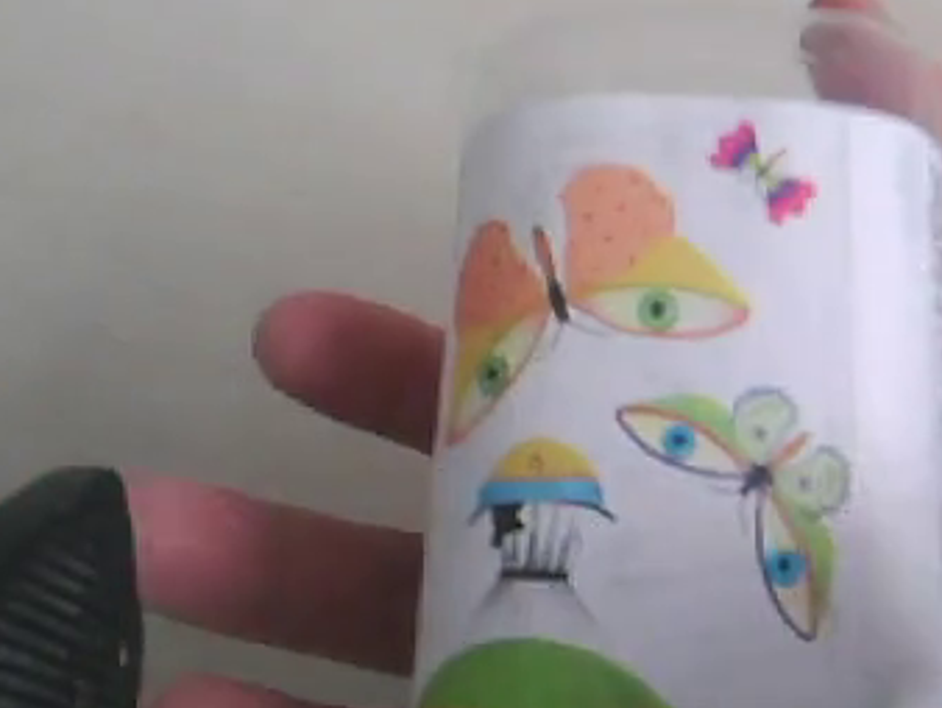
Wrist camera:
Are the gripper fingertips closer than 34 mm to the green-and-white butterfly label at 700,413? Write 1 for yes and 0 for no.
1
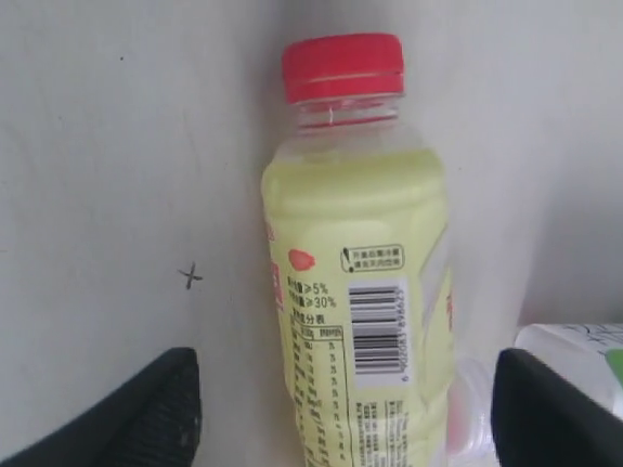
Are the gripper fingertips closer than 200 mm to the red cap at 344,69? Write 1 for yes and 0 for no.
1
